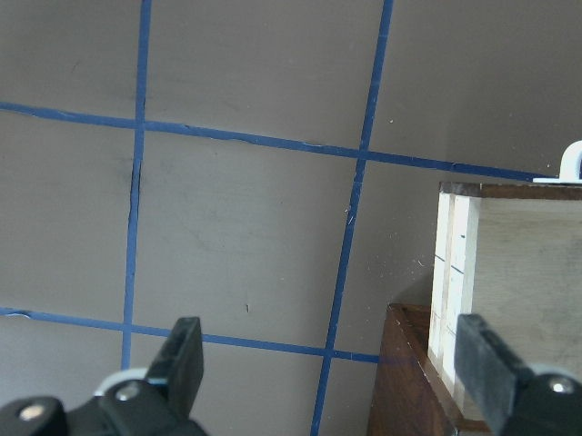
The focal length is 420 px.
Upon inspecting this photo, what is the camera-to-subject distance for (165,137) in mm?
447

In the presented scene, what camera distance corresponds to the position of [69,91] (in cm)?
43.8

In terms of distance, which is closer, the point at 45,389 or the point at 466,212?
the point at 466,212

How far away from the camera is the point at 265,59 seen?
1.426ft

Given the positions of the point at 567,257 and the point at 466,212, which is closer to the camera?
the point at 466,212

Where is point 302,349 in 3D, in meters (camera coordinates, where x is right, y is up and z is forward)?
(0.010, -0.151, 0.491)

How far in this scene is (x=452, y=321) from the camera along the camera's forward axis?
35.1 cm

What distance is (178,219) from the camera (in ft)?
1.518

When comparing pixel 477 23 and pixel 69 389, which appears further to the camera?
pixel 69 389

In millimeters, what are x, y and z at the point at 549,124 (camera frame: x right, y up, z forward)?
(275, 102, 452)

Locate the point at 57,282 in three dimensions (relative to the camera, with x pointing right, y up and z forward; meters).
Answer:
(-0.265, -0.070, 0.474)

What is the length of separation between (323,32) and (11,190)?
0.373m

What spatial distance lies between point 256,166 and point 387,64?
173 millimetres

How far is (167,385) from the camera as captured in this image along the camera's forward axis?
10.1 centimetres

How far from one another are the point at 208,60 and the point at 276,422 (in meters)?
0.420

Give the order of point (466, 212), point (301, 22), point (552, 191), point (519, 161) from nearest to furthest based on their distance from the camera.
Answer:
point (552, 191) < point (466, 212) < point (301, 22) < point (519, 161)

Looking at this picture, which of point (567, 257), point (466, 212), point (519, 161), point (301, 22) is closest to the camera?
point (466, 212)

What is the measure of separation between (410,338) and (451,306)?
0.073 meters

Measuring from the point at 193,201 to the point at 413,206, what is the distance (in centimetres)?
24.1

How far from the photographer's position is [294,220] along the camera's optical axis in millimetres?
464

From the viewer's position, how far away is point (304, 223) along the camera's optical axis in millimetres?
465

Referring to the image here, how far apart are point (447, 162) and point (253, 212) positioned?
0.714 feet

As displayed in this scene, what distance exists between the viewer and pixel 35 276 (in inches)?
18.59
